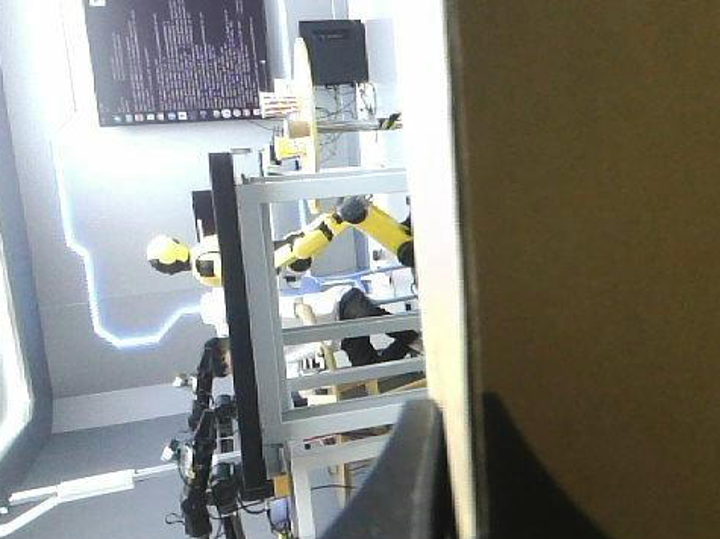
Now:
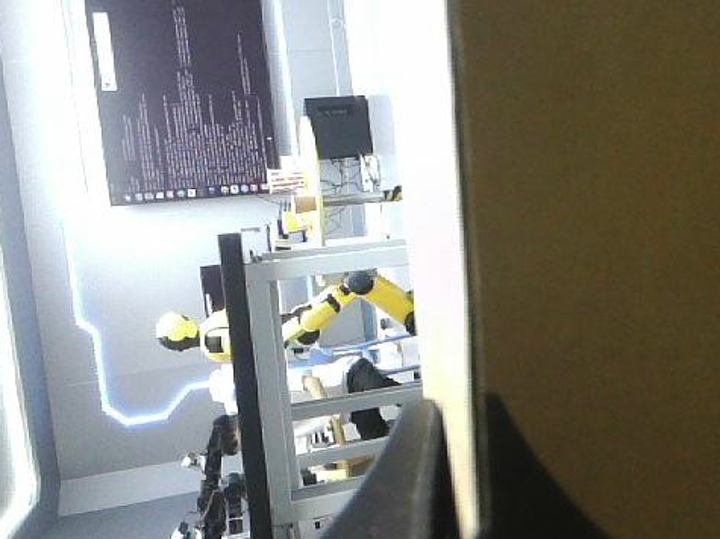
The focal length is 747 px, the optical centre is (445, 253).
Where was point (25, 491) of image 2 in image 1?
[18, 408]
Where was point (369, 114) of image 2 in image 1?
[365, 39]
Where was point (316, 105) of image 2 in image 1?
[310, 28]
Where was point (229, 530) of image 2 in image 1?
[220, 449]
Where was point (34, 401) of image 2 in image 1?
[25, 320]
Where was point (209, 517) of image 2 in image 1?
[200, 435]
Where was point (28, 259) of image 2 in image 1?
[16, 178]
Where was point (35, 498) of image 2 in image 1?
[28, 415]
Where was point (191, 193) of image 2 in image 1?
[182, 115]
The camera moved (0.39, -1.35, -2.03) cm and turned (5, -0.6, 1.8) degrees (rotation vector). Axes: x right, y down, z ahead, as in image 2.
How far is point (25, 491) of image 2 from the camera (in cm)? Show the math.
Same point in image 1: (18, 408)
Lens distortion: small
Corrected for the turn = (18, 408) rotated by (-5, 0.6, -1.8) degrees = (25, 490)
Shift in y = 490 − 491 = -1 px, too small to triangulate
Depth ≈ 494.4 cm
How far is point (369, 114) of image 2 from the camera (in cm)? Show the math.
Same point in image 1: (365, 39)
Lens distortion: small
Corrected for the turn = (365, 39) rotated by (-5, 0.6, -1.8) degrees = (369, 111)
Shift in y = 111 − 114 = -3 px, too small to triangulate
Depth ≈ 554.1 cm
